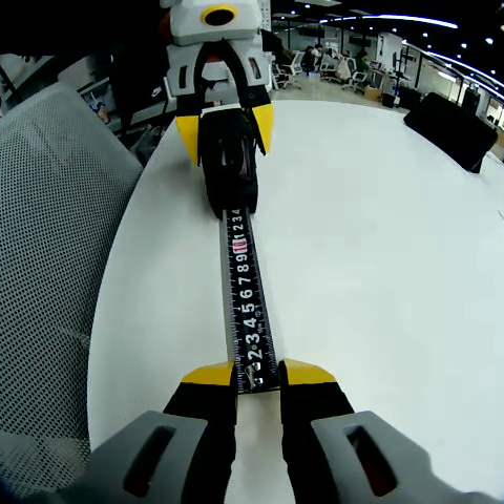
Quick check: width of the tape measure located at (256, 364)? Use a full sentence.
Measured across, the tape measure located at (256, 364) comes to 22 mm.

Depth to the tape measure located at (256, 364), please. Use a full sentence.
The depth of the tape measure located at (256, 364) is 116 mm.

